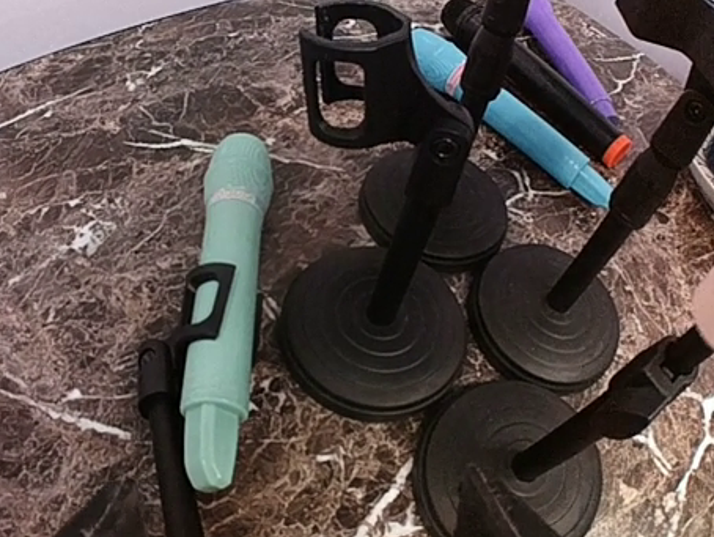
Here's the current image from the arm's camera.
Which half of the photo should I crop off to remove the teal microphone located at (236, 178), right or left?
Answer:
left
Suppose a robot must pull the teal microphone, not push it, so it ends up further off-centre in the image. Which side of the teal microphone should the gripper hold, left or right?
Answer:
left
